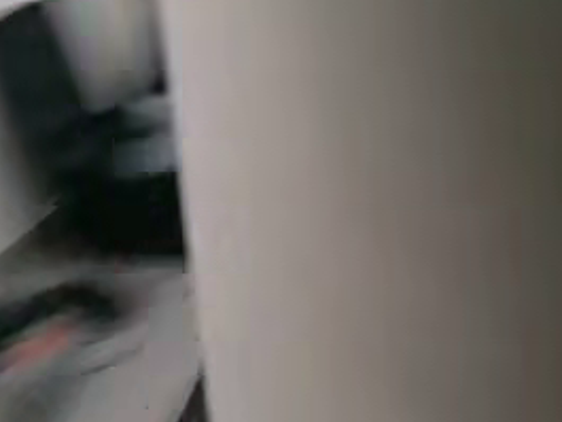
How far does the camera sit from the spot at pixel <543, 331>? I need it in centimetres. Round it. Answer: 5
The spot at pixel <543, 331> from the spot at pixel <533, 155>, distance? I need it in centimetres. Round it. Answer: 1
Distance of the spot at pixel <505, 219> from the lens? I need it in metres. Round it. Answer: 0.05
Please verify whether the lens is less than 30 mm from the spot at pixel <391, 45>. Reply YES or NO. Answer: NO
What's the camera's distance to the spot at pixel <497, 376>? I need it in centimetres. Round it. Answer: 5
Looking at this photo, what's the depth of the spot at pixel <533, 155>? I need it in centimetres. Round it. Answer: 4
